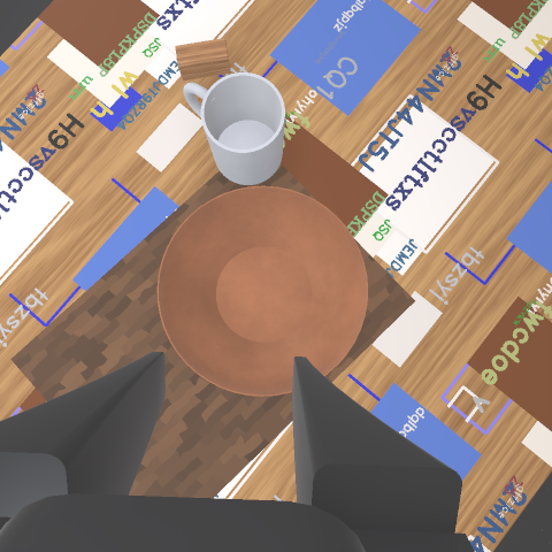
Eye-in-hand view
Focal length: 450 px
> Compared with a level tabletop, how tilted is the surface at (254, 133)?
0 deg
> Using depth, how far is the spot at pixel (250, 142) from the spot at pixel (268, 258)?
13.3 cm
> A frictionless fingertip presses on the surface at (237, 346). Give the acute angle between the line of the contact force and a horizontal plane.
43 deg
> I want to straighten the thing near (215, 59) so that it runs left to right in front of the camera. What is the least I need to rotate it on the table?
10 deg
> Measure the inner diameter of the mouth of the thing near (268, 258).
19.3 cm
